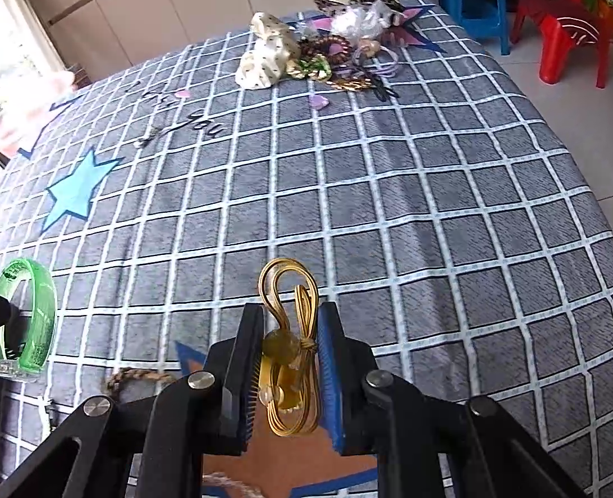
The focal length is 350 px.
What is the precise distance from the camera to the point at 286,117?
0.32 m

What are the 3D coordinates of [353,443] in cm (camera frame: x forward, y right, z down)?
(6.4, 1.0, 4.1)

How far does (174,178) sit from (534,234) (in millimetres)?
310

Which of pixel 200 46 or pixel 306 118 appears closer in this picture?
pixel 306 118

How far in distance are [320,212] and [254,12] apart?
1.27 meters

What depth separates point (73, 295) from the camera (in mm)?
257

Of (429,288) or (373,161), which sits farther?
(373,161)

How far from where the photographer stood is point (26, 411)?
20.3 centimetres

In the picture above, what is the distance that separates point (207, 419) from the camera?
0.222 feet

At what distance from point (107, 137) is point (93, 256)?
0.630 ft

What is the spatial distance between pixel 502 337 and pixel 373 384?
0.492 ft

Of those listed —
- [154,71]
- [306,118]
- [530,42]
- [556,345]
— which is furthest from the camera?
[530,42]

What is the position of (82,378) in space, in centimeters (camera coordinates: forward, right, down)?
(21.4, -17.1, 10.4)

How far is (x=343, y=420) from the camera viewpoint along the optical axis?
68 millimetres

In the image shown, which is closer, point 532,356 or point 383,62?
point 532,356

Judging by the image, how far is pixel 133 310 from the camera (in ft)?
0.78

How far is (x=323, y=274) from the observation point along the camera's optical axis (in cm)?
22.7

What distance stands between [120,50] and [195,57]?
109.0 cm

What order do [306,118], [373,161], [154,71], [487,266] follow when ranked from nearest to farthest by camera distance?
[487,266] < [373,161] < [306,118] < [154,71]

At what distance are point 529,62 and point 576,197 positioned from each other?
1431 millimetres

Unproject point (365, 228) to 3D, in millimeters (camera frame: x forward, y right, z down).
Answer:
(239, 41, -14)

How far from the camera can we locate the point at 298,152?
288 mm

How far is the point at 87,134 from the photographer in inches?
15.69
